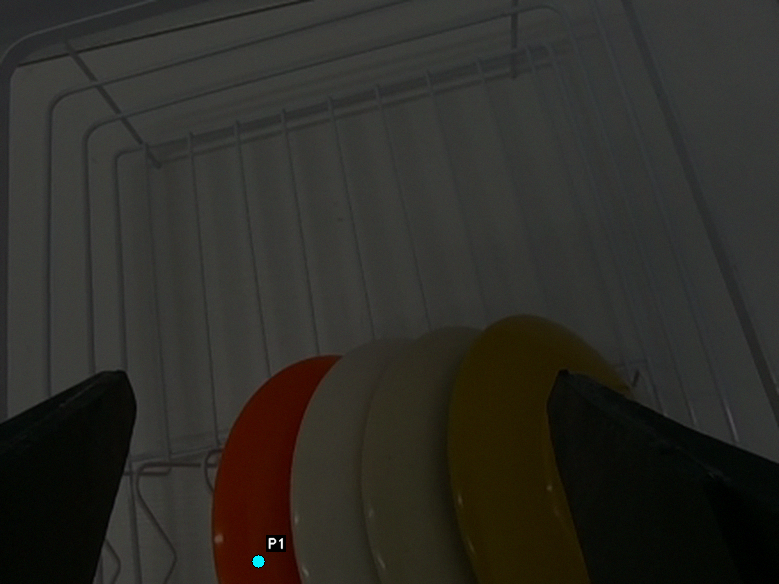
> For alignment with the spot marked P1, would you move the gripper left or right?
Left, that's it.
